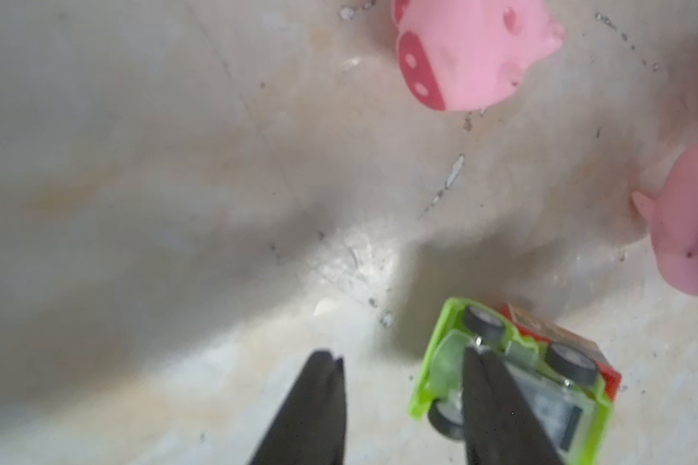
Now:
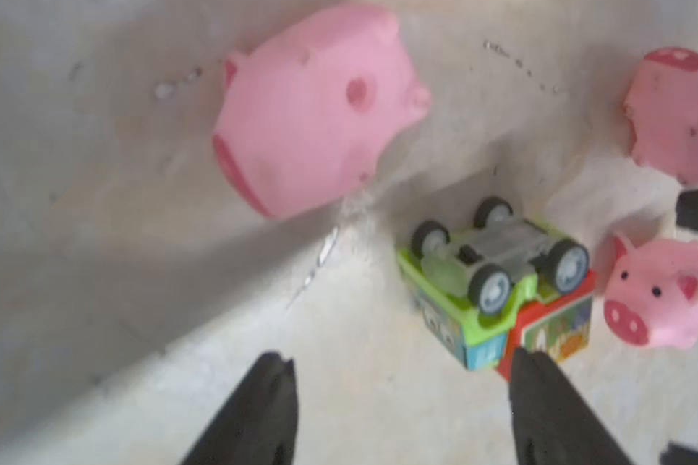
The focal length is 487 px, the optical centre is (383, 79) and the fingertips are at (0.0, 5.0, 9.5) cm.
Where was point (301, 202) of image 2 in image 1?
[470, 95]
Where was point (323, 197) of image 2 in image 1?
[484, 97]
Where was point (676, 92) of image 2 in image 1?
out of view
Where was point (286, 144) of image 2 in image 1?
[462, 44]
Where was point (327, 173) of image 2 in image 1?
[488, 76]
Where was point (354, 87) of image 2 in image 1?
[508, 14]
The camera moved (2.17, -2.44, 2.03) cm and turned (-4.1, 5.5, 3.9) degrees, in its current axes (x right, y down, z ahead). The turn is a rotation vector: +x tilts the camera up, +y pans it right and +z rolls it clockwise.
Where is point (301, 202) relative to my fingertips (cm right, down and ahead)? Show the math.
Match in image 1: (470, 95)
Lens distortion: small
Corrected for the turn = (470, 95) rotated by (4.1, -5.5, -3.9) degrees = (422, 56)
Disparity in y = 56 - 202 = -146 px
Pixels from centre = 56 - 79 = -23 px
Depth = (focal length * move down - pixels from centre * move ahead) / disparity = (487 * (-2.44) - (-23) * 2.03) / (-146) = (-1188.28 - (-46.69)) / (-146) = -1141.59 / (-146) = 7.8 cm
Right of the camera = (x - centre x) * depth / focal length = (301 - 383) * 7.8 / 487 = -1.3 cm
Down from the camera = (y - centre y) * depth / focal length = (202 - 79) * 7.8 / 487 = 2.0 cm
Offset = (right, down, depth) - fingertips = (-1.3, 2.0, 7.8) - (0.0, 5.0, 9.5) = (-1.3, -3.0, -1.7) cm
Between the fingers? no
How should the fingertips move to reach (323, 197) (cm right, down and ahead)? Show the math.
Match in image 1: (484, 97)
Lens distortion: small
Corrected for the turn = (484, 97) rotated by (4.1, -5.5, -3.9) degrees = (436, 57)
Disparity in y = 57 - 197 = -140 px
Pixels from centre = 57 - 79 = -22 px
Depth = (focal length * move down - pixels from centre * move ahead) / disparity = (487 * (-2.44) - (-22) * 2.03) / (-140) = (-1188.28 - (-44.66)) / (-140) = -1143.62 / (-140) = 8.2 cm
Right of the camera = (x - centre x) * depth / focal length = (323 - 383) * 8.2 / 487 = -1.0 cm
Down from the camera = (y - centre y) * depth / focal length = (197 - 79) * 8.2 / 487 = 2.0 cm
Offset = (right, down, depth) - fingertips = (-1.0, 2.0, 8.2) - (0.0, 5.0, 9.5) = (-1.0, -3.0, -1.3) cm
Between the fingers? no
